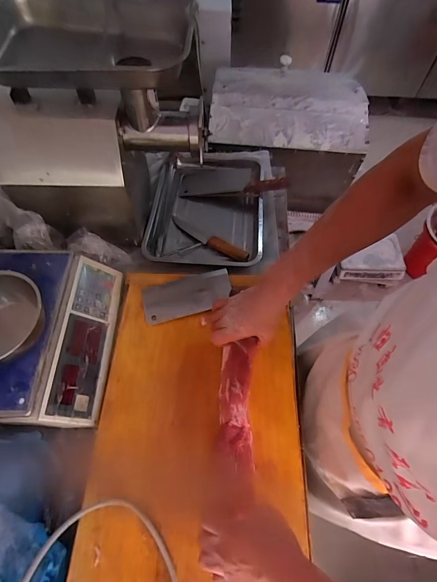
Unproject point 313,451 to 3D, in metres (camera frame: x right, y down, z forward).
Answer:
(0.182, 0.306, 0.590)

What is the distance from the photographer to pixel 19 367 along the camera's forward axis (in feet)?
1.788

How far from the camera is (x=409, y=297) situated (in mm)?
348

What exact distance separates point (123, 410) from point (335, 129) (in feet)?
3.562

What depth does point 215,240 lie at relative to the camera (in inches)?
31.99

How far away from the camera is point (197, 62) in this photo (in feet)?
4.576

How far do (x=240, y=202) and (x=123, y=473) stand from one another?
2.353 ft

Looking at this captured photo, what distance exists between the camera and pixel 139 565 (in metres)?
0.460

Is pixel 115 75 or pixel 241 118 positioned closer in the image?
pixel 115 75

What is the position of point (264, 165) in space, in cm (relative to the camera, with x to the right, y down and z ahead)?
(14.8, -40.0, 101.5)

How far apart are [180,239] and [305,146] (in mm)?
580

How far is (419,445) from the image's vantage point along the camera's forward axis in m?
0.242

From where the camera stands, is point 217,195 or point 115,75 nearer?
point 115,75

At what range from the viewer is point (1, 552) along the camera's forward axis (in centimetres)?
42.9

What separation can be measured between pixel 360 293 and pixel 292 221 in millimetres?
792

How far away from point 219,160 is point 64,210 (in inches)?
19.83

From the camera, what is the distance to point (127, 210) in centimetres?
70.5

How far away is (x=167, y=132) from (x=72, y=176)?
0.204 metres

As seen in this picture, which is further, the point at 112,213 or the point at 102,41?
the point at 112,213

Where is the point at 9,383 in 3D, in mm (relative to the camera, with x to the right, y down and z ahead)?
(-342, 152, 528)

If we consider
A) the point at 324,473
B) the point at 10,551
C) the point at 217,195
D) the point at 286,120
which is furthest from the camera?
the point at 286,120

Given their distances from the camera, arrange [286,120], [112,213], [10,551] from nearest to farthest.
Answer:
[10,551]
[112,213]
[286,120]

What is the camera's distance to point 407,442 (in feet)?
0.847
